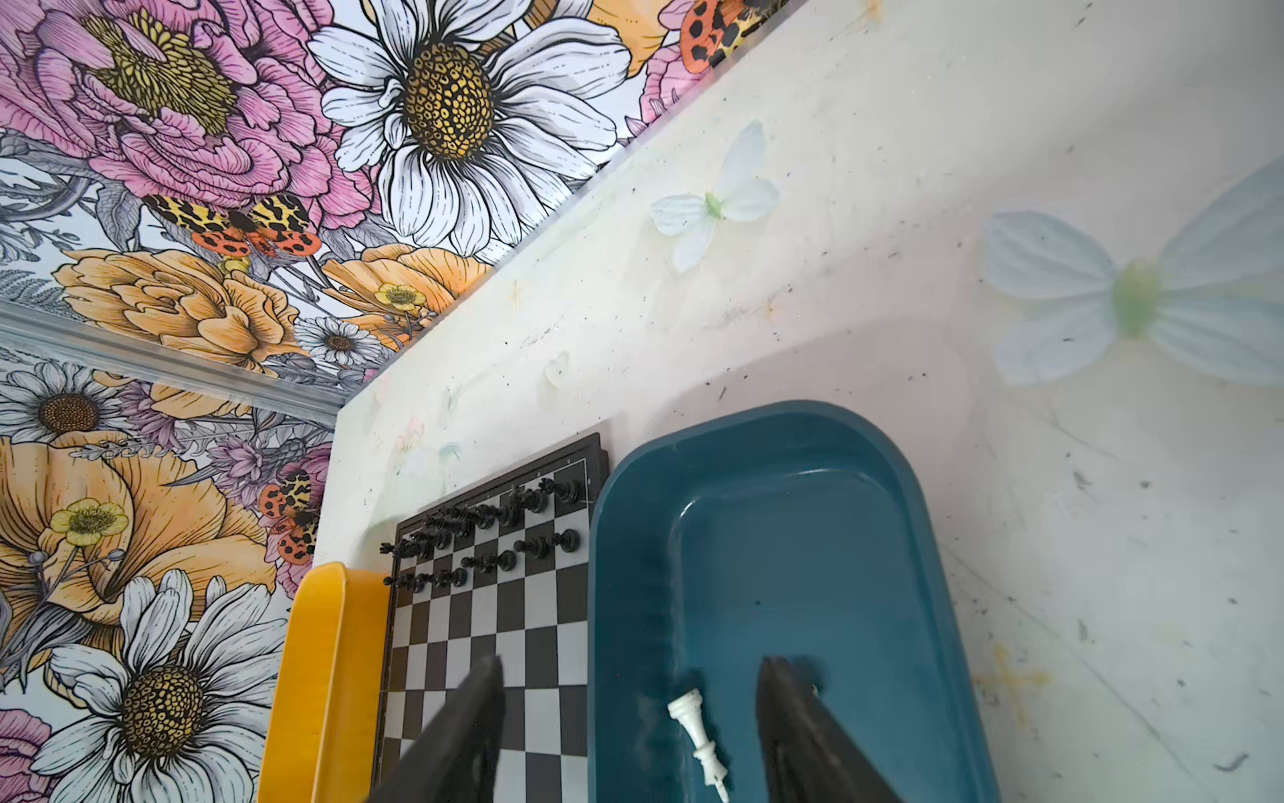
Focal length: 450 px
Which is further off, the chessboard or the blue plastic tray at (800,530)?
chessboard
